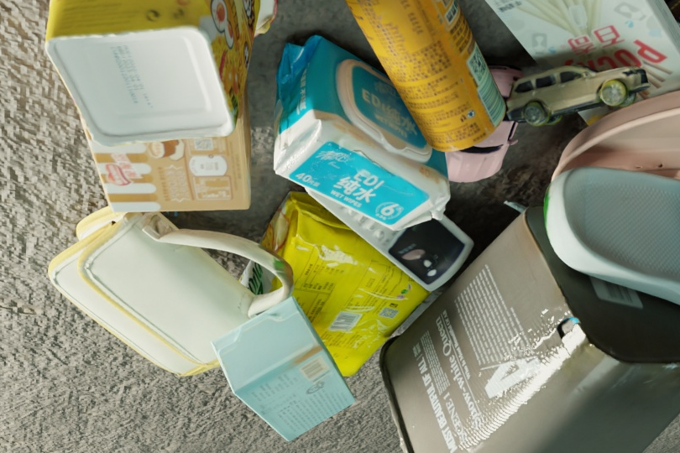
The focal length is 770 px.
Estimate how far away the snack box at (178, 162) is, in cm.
51.3
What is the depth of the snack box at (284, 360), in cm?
65.9
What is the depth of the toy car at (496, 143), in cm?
57.4
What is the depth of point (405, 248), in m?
0.605
